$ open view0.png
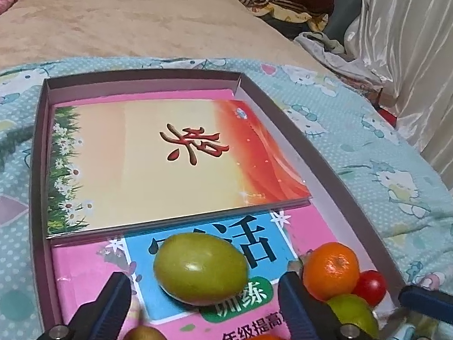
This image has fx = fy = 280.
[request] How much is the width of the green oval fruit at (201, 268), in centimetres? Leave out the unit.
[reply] 5.0
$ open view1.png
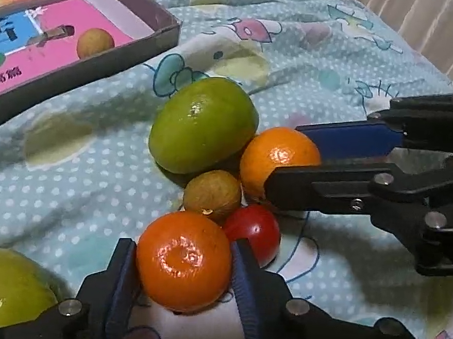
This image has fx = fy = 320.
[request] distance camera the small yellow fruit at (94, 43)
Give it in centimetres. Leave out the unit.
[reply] 16.2
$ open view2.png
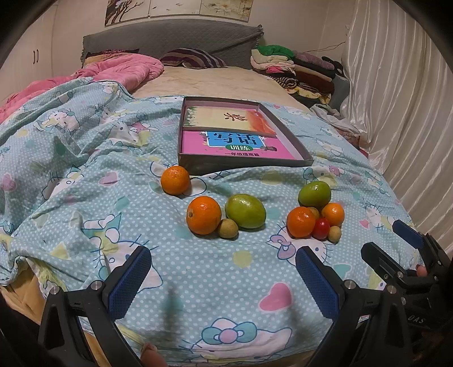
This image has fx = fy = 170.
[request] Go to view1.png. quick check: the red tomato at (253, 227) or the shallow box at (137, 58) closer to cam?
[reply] red tomato
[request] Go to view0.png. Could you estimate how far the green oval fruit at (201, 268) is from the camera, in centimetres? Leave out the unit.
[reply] 13.4
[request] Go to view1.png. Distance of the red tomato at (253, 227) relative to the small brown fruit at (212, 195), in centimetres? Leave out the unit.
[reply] 2.4
